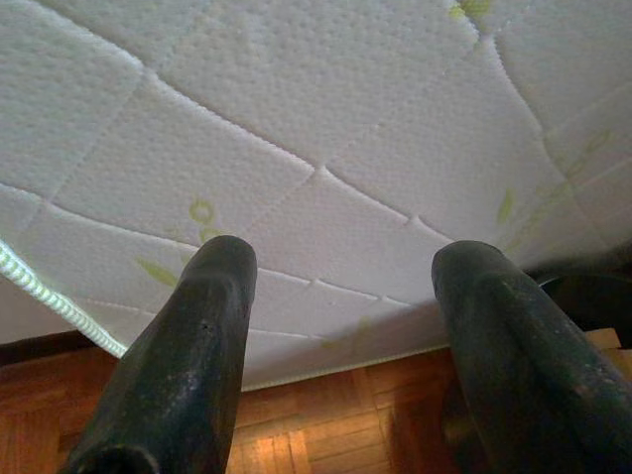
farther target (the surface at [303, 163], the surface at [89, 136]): the surface at [303, 163]
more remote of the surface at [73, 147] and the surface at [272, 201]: the surface at [272, 201]
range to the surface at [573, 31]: 199 mm
